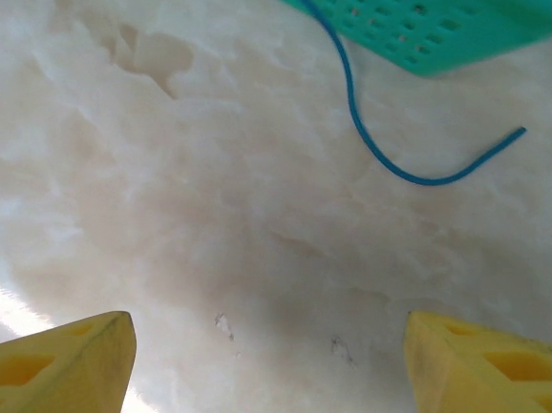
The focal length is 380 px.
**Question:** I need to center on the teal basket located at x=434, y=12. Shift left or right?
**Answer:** Right.

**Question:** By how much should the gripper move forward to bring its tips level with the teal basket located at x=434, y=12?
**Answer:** 3 inches.

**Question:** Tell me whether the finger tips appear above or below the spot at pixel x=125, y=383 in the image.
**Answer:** Above.

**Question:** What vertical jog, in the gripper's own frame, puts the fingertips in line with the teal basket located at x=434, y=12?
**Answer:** Up by 3 inches.

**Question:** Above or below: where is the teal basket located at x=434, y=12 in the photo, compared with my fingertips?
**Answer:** Above.

